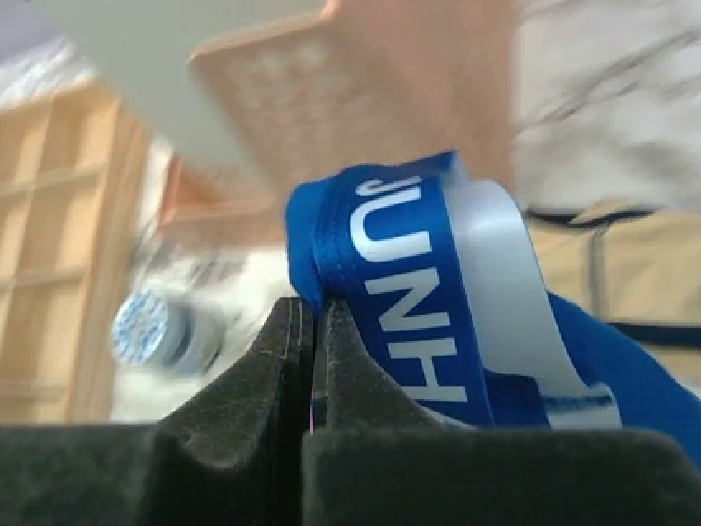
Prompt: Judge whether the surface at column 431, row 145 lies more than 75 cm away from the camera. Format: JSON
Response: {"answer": false}

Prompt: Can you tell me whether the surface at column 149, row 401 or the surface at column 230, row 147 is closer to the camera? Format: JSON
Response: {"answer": "surface at column 230, row 147"}

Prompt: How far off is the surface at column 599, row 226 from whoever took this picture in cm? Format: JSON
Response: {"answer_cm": 42.1}

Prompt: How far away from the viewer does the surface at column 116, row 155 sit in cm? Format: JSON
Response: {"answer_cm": 65.3}

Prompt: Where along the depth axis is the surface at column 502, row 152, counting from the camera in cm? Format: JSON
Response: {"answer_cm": 46.2}

